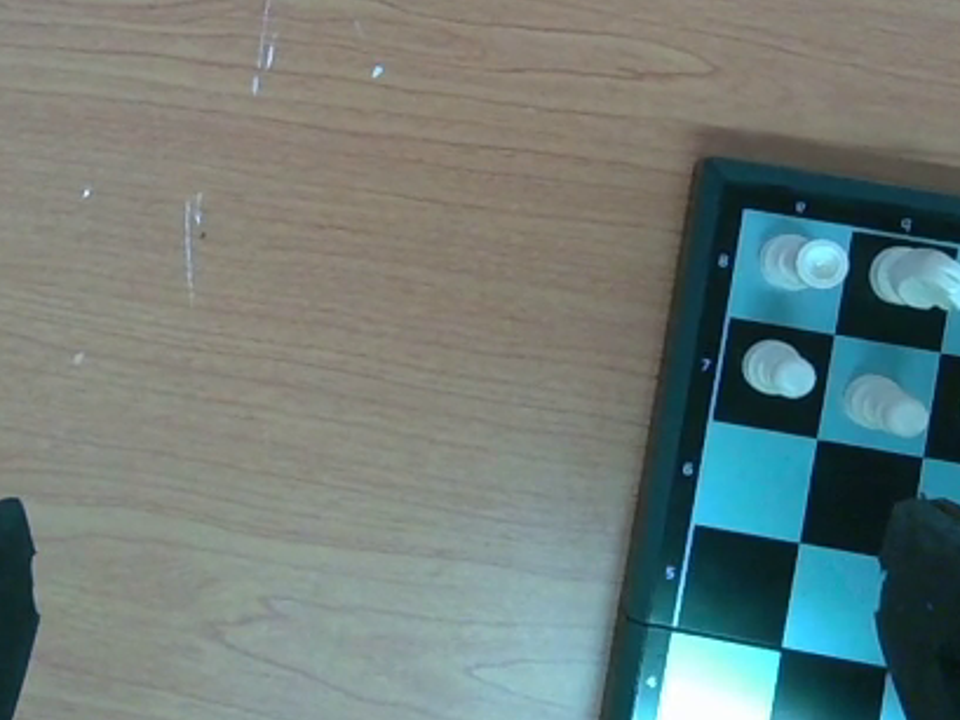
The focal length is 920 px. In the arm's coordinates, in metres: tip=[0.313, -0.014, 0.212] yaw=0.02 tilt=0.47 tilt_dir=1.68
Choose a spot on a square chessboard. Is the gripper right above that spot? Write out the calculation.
Square chessboard: pixel (749, 674)
Going straight down, the gripper lands at: (487, 360)
Error right in the image ≈ 0.078 m
Error up in the image ≈ -0.093 m
Image right, in the arm's axes = (cos(yaw), sin(yaw)) = (cos(0.02), sin(0.02)) = (1.000, 0.020)
Image up, in the arm's axes = (-sin(yaw), cos(yaw)) = (-0.020, 1.000)
Move = error right · image right + error up · image up = 0.078 · (1.000, 0.020) + (-0.093) · (-0.020, 1.000) = (0.080, -0.091) m
Goal = tip + move = (0.313, -0.014) + (0.080, -0.091) = (0.393, -0.105) m
Length of the move = √(0.080² + (-0.091)²) = 0.121 m
Lined up (within 0.02 m)? 0.121 ≥ 0.02, so no
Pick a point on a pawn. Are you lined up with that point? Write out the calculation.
Pawn: pixel (775, 369)
Going straight down, the gripper lands at: (487, 360)
Error right in the image ≈ 0.081 m
Error up in the image ≈ 0.000 m
Image right, in the arm's axes = (cos(yaw), sin(yaw)) = (cos(0.02), sin(0.02)) = (1.000, 0.020)
Image up, in the arm's axes = (-sin(yaw), cos(yaw)) = (-0.020, 1.000)
Move = error right · image right + error up · image up = 0.081 · (1.000, 0.020) + 0.000 · (-0.020, 1.000) = (0.081, 0.002) m
Goal = tip + move = (0.313, -0.014) + (0.081, 0.002) = (0.394, -0.012) m
Length of the move = √(0.081² + 0.002²) = 0.081 m
Lined up (within 0.02 m)? 0.081 ≥ 0.02, so no
